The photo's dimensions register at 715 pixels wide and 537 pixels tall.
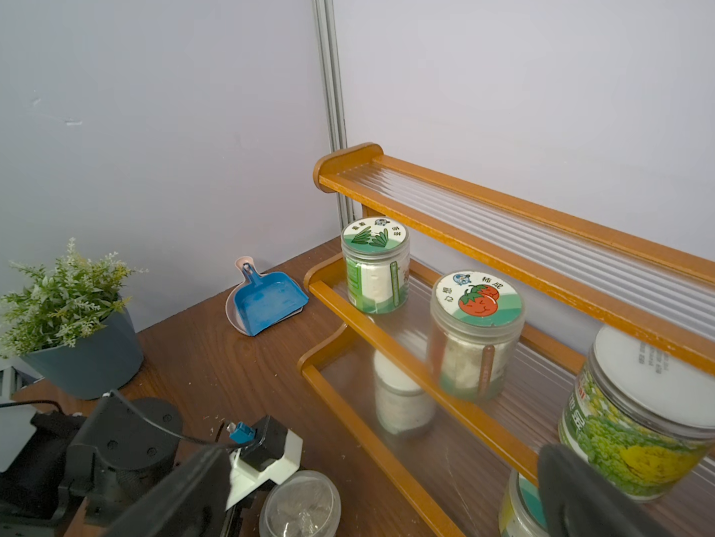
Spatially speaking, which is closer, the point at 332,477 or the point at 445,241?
the point at 445,241

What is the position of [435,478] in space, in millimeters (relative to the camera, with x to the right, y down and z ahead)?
(99, 245, 415)

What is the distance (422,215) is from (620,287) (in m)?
0.162

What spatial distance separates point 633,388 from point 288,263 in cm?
73.0

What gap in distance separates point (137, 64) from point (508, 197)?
615mm

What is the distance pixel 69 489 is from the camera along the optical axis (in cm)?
26.5

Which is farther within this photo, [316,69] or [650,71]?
[316,69]

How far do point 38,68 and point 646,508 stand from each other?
2.810 ft

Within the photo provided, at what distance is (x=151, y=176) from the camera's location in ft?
2.091

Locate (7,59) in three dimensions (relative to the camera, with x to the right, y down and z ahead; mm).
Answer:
(-488, -271, 489)

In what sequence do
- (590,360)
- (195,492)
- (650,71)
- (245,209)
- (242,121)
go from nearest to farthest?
(195,492), (590,360), (650,71), (242,121), (245,209)

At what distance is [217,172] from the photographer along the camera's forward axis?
69.9 cm

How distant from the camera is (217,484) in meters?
0.091

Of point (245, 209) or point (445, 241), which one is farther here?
point (245, 209)

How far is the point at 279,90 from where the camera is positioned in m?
0.707

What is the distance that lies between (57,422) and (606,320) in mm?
430

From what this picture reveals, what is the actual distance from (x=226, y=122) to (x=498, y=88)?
49.9 cm

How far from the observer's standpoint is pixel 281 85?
705 millimetres

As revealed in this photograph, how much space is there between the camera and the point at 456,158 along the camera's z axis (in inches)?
22.65

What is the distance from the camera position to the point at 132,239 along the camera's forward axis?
2.165 ft

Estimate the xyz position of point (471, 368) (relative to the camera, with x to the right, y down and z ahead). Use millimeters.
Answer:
(103, 84, 299)

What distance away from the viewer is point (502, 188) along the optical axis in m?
0.526

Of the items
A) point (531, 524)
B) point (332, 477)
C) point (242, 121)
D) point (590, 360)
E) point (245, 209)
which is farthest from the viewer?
point (245, 209)
